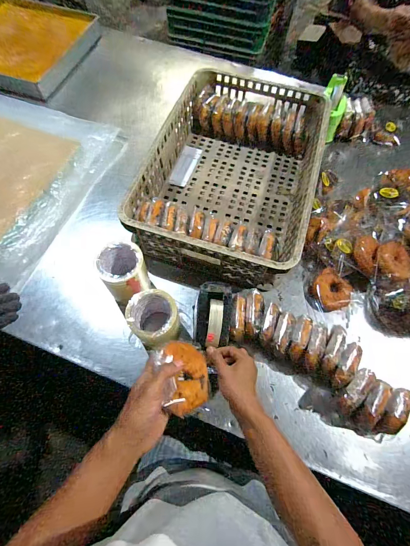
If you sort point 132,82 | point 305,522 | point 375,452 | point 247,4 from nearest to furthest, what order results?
1. point 305,522
2. point 375,452
3. point 132,82
4. point 247,4

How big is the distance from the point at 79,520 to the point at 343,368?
0.481 meters

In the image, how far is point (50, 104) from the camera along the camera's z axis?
962mm

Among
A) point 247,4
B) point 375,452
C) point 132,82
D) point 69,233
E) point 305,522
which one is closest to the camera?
point 305,522

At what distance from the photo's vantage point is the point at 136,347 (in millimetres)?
637

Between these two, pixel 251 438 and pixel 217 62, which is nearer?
pixel 251 438

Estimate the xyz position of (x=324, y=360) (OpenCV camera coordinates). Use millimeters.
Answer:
(236, 174, 551)

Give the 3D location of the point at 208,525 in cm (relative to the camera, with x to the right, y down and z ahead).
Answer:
(0.3, 26.4, 29.1)

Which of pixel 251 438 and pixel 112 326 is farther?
pixel 112 326

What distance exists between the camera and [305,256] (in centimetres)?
74.1

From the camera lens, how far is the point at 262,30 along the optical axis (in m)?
1.662

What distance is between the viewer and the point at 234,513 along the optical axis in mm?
326

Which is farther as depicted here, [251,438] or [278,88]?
[278,88]

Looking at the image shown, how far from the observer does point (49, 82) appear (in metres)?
0.977

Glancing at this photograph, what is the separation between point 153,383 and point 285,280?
0.463 m

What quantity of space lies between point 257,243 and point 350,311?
0.280 m

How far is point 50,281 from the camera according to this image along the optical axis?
710mm

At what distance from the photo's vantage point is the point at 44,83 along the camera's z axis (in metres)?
0.966

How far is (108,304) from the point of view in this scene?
2.276ft

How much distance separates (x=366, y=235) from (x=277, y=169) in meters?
0.339

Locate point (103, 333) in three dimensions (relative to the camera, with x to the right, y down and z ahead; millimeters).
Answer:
(-239, 143, 656)

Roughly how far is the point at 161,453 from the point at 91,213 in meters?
0.633

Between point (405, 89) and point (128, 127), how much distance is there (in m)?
1.006
